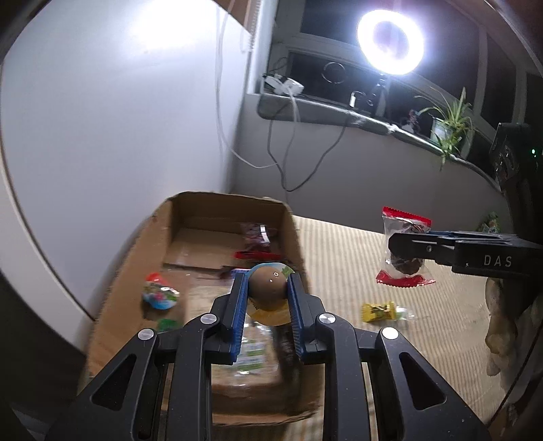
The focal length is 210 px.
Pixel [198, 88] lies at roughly 28.3 cm from the camera.
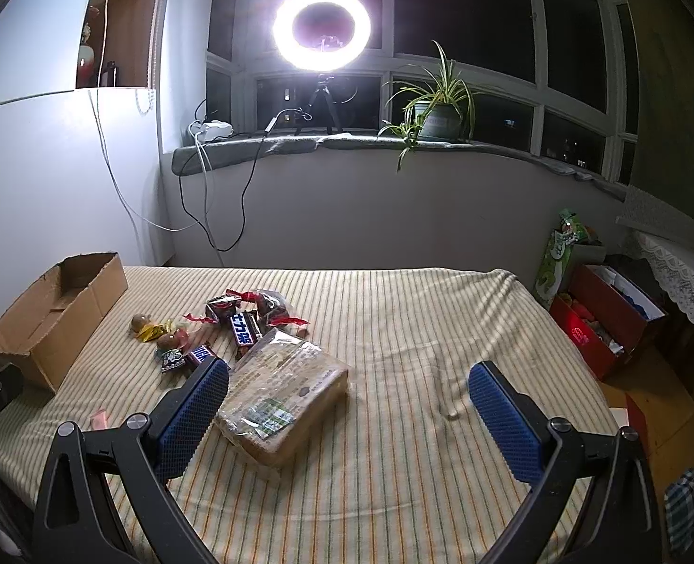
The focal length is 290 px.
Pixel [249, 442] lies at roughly 16.8 cm from the camera.
